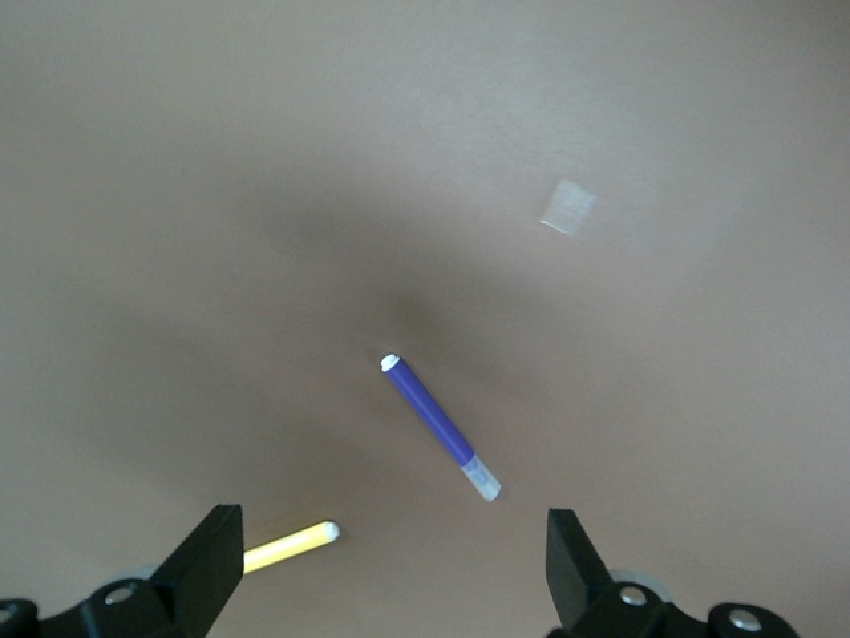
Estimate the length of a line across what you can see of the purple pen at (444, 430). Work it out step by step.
Real size ≈ 13.9 cm
Endpoints: (385, 356), (496, 496)
Apparent size = √((496 − 385)² + (496 − 356)²) = 179 px
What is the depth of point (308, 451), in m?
0.393
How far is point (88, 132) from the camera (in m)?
0.333
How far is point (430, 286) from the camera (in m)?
0.350
